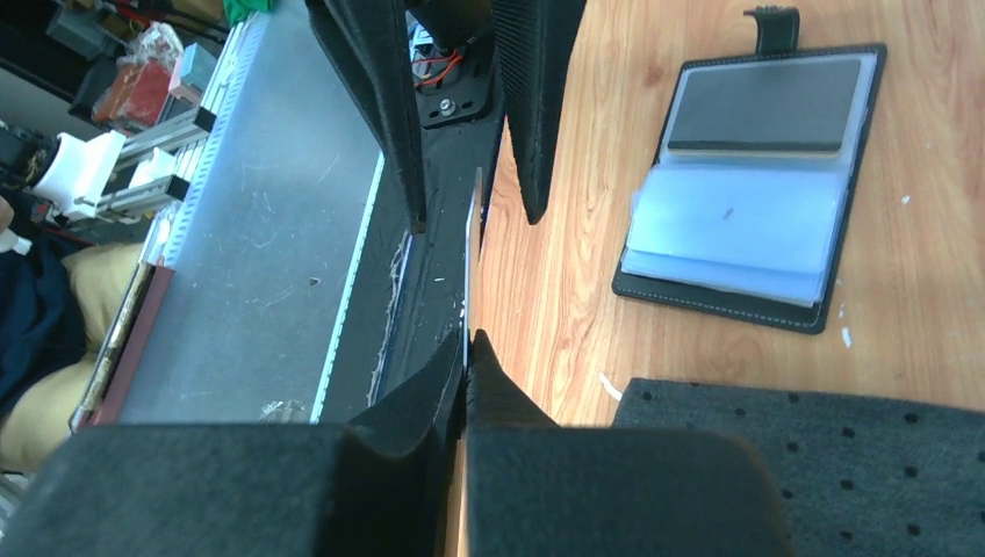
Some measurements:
Question: From the wrist camera, does the card holder near 737,306 show up left or right of the gripper?
Answer: Right.

Question: Is the card holder near 737,306 still farther away than 50 millimeters along the line the tool tip is pointing? Return a boolean.
Answer: True

